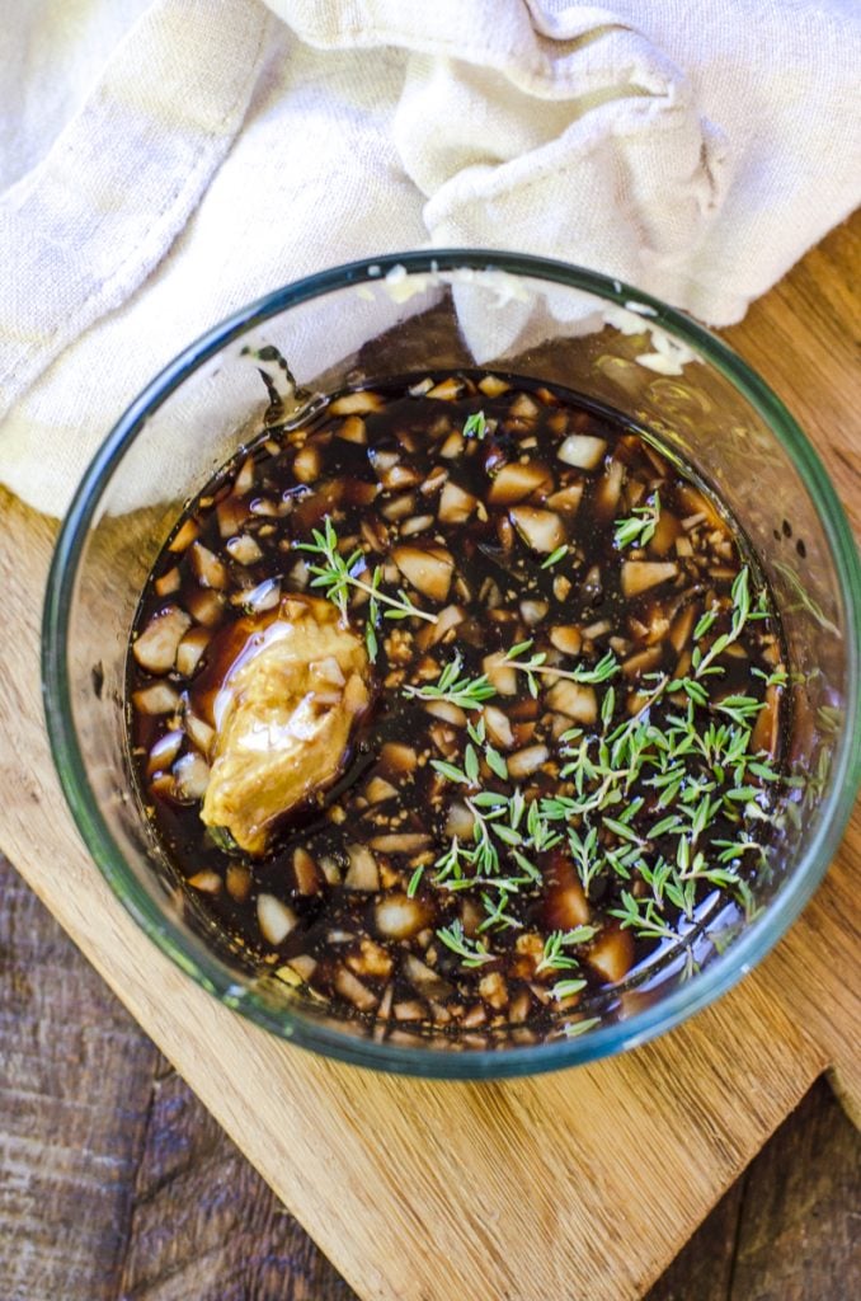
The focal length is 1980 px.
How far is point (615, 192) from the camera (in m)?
0.34
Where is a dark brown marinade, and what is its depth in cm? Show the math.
Pixel: (493, 611)
Edges: (379, 1018), (520, 377)
Size in the image = √((520 - 379)² + (1018 - 377)²) = 656 px
True size ≈ 11.0 cm
Depth = focal length · true size / size in the image = 1980 · 11.0 / 656 = 33.2 cm
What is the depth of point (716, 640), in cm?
33.5
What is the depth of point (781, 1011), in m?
0.35
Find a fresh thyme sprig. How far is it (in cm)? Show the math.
Pixel: (348, 578)
Edges: (293, 543), (434, 621)
Size in the image = √((434 - 293)² + (621 - 543)²) = 161 px
True size ≈ 2.7 cm
Depth = focal length · true size / size in the image = 1980 · 2.7 / 161 = 33.2 cm
